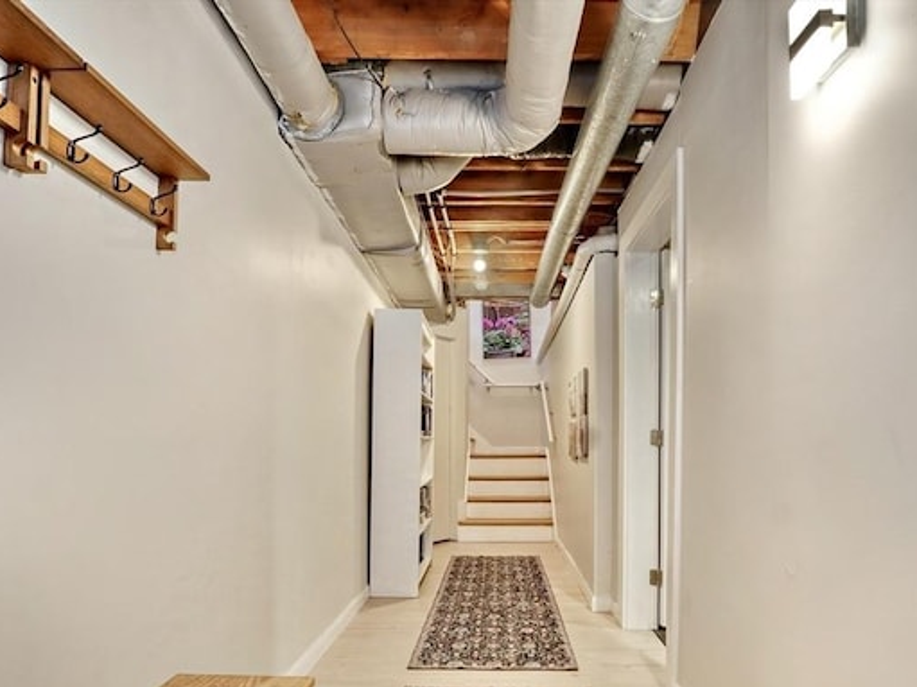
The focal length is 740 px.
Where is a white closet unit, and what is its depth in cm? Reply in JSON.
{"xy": [402, 454], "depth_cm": 447.8}
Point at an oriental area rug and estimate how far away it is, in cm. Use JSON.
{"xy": [494, 617], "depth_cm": 404.0}
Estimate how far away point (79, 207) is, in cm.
182.9
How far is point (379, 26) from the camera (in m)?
2.66
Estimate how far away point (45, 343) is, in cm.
173.2
